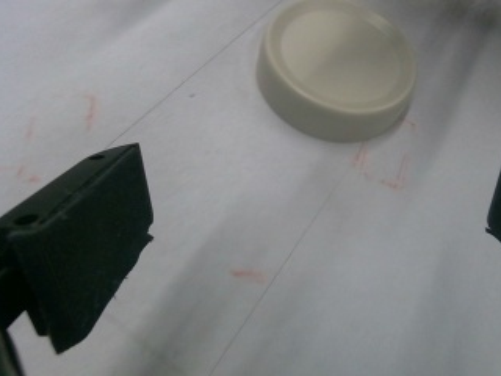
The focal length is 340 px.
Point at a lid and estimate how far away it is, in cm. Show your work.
Position in the image: (337, 66)
Endpoints: (260, 52), (411, 89)
Size in pixels = √((411 - 260)² + (89 - 52)²) = 155 px
Physical size ≈ 7.8 cm
Depth = focal length · physical size / size in pixels = 340 · 7.8 / 155 = 17.1 cm
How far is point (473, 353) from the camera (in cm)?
14.0
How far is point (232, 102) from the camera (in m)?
0.169
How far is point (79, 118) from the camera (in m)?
0.151
